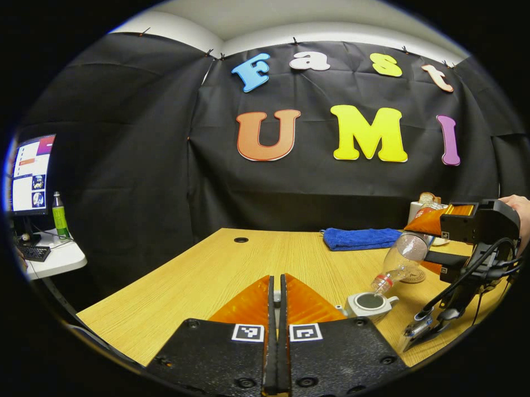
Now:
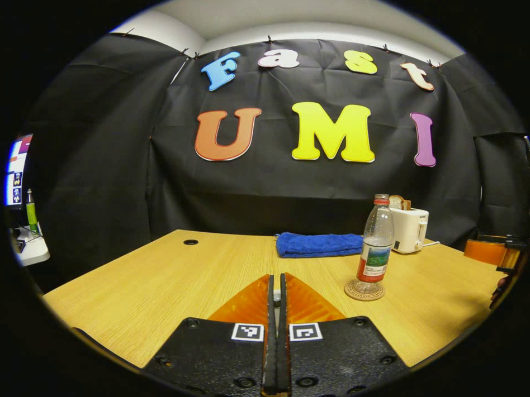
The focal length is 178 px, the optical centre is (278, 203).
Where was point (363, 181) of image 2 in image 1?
[398, 180]
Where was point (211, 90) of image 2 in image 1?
[246, 91]
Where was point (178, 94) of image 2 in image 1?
[211, 95]
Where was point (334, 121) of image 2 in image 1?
[370, 123]
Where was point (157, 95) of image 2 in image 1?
[190, 96]
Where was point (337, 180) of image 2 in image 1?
[376, 178]
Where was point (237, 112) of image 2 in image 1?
[277, 114]
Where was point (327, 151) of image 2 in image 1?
[366, 151]
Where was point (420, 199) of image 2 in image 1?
[447, 195]
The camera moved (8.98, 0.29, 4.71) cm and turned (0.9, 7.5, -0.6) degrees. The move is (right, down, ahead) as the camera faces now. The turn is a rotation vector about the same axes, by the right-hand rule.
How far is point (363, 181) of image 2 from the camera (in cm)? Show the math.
Match in image 1: (398, 180)
Lens distortion: too large to triangulate
Estimated depth ≈ 67.1 cm
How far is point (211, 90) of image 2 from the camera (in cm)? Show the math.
Match in image 1: (246, 91)
Lens distortion: too large to triangulate
Estimated depth ≈ 73.7 cm
